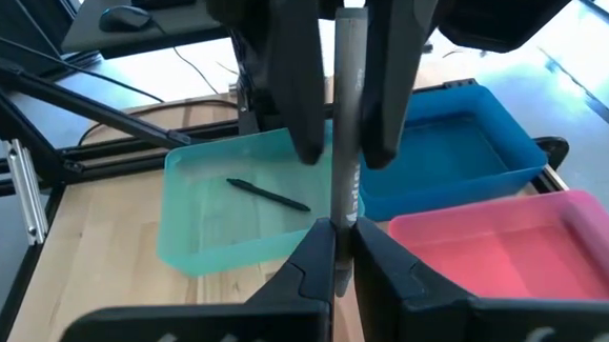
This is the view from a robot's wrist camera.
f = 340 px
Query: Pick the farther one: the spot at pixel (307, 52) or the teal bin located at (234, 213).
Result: the teal bin located at (234, 213)
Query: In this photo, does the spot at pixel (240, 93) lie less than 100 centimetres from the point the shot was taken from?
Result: yes
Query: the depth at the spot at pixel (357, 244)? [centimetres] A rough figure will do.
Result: 9 centimetres
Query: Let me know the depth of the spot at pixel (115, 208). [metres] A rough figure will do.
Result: 0.54 metres
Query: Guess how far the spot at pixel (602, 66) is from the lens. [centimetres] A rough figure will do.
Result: 212 centimetres
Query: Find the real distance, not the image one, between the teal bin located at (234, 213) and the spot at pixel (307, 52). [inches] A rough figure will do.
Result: 18 inches
